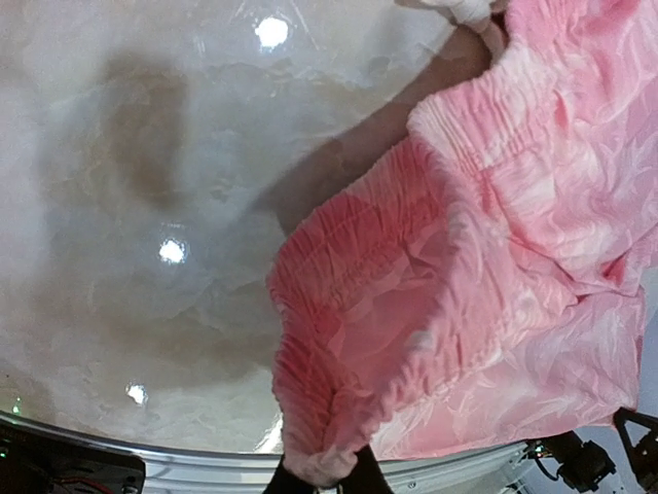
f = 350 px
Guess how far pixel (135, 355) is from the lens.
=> Along the camera's viewing axis, pixel (135, 355) is 5.8 inches out.
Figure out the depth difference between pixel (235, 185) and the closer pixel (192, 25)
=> Relative to pixel (192, 25), pixel (235, 185) is further back by 1.3 inches.
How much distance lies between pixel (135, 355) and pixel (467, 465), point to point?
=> Pixel (135, 355) and pixel (467, 465) are 18.2 inches apart.
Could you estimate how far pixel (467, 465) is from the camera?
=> Looking through the camera, pixel (467, 465) is about 15.6 inches away.
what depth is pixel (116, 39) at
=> The camera sees pixel (116, 39) at a depth of 3.5 inches.
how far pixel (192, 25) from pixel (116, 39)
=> The 3D distance between pixel (192, 25) and pixel (116, 39) comes to 1.1 inches.
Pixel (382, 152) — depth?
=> The distance from the camera to pixel (382, 152) is 5.6 inches.
